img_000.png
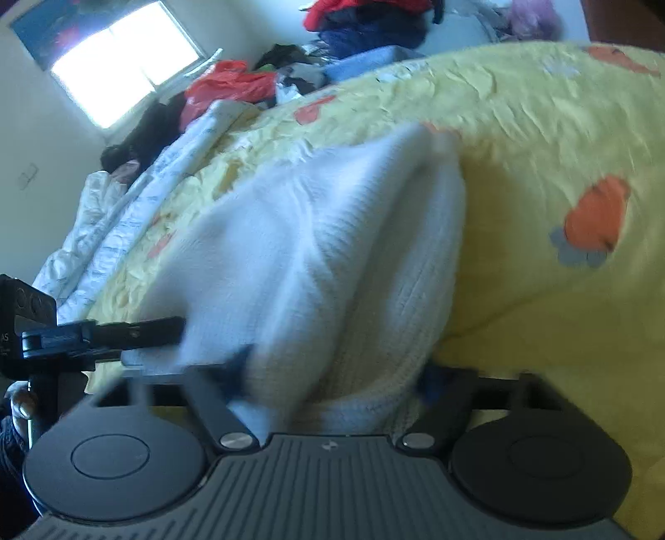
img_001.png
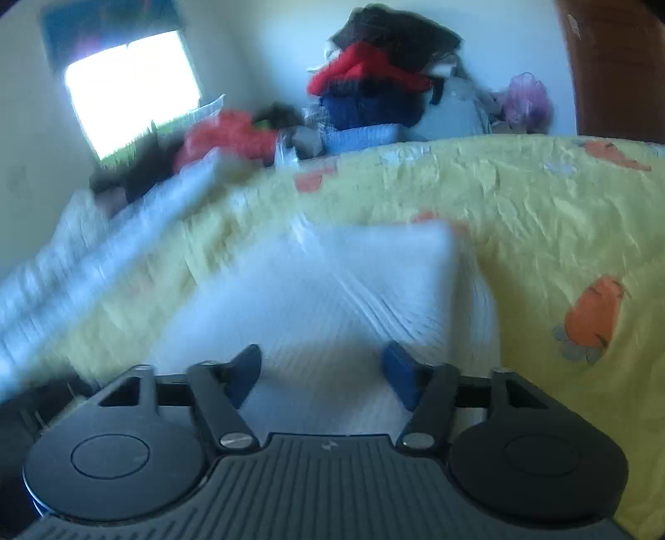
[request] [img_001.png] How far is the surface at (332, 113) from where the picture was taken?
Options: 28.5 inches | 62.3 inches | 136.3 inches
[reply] 62.3 inches
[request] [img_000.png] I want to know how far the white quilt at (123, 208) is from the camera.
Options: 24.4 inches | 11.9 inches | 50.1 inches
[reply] 24.4 inches
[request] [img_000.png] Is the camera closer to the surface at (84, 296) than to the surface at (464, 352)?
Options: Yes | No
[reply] No
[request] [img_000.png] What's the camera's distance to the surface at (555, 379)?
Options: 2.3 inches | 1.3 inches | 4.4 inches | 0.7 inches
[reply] 4.4 inches
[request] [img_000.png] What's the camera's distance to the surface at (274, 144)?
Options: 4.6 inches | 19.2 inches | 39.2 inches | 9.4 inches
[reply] 19.2 inches
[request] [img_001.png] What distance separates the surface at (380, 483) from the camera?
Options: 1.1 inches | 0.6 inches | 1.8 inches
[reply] 1.8 inches
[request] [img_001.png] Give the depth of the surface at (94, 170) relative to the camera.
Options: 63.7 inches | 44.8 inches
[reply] 63.7 inches
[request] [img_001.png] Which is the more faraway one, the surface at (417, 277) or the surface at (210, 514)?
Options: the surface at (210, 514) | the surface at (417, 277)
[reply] the surface at (417, 277)
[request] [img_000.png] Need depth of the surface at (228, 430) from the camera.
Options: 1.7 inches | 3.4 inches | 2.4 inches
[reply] 2.4 inches
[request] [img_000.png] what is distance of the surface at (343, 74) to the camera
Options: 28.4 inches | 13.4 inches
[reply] 28.4 inches
